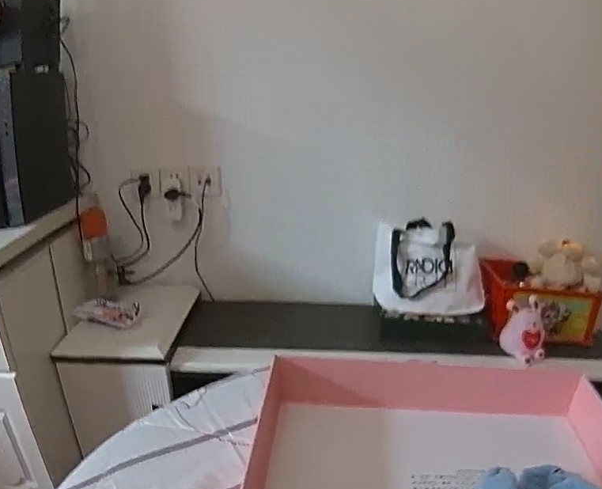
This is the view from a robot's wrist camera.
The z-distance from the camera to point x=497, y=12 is 1.27 metres.
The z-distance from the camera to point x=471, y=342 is 1.30 metres.
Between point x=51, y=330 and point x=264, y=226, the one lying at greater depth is point x=264, y=226.
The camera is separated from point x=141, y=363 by 1.16 metres.
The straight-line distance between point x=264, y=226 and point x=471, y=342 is 0.68 metres.
